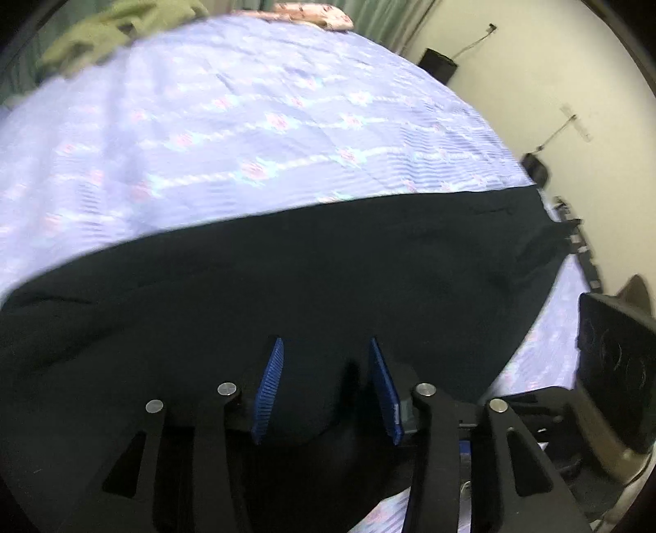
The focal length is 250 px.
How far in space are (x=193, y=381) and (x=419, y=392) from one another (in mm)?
98

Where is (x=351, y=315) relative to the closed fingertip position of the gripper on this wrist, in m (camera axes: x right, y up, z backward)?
(0.016, 0.015, -0.007)

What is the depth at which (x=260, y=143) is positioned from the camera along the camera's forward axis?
7.10 inches

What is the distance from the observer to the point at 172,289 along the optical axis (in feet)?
0.382

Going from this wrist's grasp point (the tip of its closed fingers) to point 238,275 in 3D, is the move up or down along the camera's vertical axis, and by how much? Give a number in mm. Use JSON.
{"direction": "up", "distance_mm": 37}

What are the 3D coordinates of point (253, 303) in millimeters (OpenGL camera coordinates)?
(-36, -12, -125)

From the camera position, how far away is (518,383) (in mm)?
159

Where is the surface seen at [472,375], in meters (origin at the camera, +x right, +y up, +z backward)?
(0.104, -0.067, -0.145)

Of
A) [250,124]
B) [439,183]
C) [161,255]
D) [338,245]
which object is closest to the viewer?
[161,255]

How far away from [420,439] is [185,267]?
0.439 ft

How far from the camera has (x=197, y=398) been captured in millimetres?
98

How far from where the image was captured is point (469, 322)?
0.163 metres

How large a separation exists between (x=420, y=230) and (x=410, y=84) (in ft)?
1.525

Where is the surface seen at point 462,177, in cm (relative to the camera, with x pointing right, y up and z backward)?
(17.8, 13.1, -27.1)

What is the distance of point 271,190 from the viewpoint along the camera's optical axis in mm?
166

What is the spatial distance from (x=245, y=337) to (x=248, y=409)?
5.2 centimetres

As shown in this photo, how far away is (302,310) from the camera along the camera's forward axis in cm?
13.1

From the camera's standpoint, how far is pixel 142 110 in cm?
15.9

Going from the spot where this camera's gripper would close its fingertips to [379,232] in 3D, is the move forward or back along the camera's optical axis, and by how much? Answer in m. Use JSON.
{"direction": "forward", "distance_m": 0.037}

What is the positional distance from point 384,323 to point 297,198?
0.102 metres

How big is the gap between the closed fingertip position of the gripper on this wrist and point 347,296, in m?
0.030

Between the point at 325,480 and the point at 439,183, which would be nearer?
the point at 325,480

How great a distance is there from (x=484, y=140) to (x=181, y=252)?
0.602 m

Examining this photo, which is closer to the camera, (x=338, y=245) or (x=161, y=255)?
(x=161, y=255)

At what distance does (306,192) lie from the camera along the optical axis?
0.569 ft

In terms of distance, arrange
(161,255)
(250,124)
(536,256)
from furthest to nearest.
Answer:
(536,256), (250,124), (161,255)
